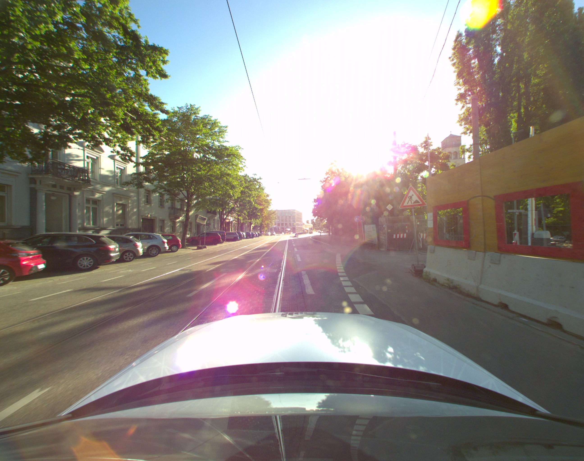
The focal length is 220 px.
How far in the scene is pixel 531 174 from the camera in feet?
12.1

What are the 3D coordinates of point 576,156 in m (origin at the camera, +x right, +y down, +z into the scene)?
(3.97, -1.02, 3.09)

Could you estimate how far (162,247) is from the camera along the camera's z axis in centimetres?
1566

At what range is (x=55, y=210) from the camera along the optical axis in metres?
15.2

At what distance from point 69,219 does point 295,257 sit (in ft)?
52.7

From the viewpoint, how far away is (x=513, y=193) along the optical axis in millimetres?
3995

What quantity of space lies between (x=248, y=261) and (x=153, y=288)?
5.46 meters

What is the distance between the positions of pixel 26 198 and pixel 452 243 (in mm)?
21151

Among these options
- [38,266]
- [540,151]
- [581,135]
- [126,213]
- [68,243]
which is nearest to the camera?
[581,135]

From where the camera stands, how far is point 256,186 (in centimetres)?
3667

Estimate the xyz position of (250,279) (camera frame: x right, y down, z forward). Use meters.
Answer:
(-1.44, 1.58, 6.94)

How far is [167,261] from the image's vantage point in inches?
494

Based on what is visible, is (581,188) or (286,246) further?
(286,246)

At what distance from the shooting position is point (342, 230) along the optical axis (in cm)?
3984

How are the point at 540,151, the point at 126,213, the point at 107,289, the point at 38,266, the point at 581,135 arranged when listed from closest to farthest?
the point at 581,135 < the point at 540,151 < the point at 107,289 < the point at 38,266 < the point at 126,213

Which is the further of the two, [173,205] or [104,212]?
[173,205]

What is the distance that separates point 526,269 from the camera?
3.82m

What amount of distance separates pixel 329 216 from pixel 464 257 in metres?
46.8

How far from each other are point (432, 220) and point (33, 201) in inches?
819

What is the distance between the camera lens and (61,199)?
15191 millimetres

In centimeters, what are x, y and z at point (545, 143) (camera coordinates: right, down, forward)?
(394, -134, 345)

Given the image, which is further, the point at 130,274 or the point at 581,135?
the point at 130,274

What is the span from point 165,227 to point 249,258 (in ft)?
65.5
